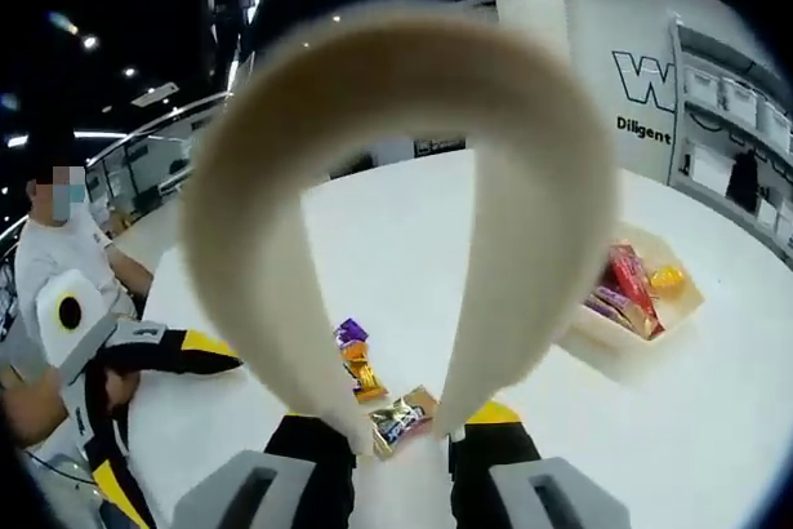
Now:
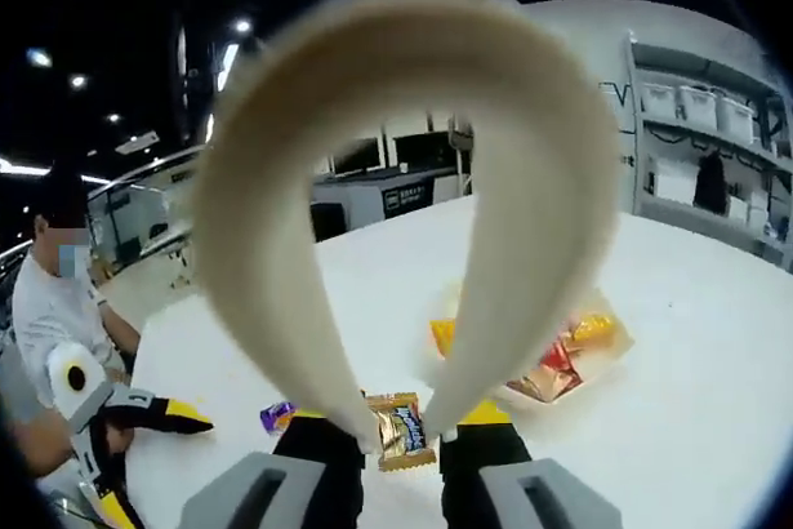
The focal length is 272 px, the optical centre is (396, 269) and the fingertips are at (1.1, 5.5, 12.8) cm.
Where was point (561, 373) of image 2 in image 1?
[648, 316]
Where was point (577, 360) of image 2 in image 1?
[656, 307]
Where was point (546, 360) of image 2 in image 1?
[635, 299]
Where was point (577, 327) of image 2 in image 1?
[653, 274]
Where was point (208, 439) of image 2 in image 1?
[233, 378]
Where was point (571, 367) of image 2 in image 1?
[654, 312]
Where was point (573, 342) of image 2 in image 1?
[650, 288]
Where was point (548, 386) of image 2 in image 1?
[641, 325]
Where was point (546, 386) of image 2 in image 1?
[639, 325]
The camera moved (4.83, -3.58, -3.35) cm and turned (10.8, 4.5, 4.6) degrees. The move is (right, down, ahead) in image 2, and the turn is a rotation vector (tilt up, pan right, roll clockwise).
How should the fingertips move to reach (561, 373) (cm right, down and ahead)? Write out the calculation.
Same point in image 1: (648, 316)
Lens distortion: too large to triangulate
Estimated depth ≈ 17.0 cm
Right of the camera ≈ 12.6 cm
Down from the camera ≈ 8.0 cm
From the fingertips = (right, down, depth) - fingertips = (12.6, 8.0, 17.0) - (1.1, 5.5, 12.8) = (11.5, 2.5, 4.2) cm
Between the fingers? no
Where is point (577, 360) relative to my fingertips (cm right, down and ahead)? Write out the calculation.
Same point in image 1: (656, 307)
Lens distortion: too large to triangulate
Estimated depth ≈ 19.0 cm
Right of the camera ≈ 15.7 cm
Down from the camera ≈ 8.0 cm
From the fingertips = (right, down, depth) - fingertips = (15.7, 8.0, 19.0) - (1.1, 5.5, 12.8) = (14.6, 2.5, 6.2) cm
Between the fingers? no
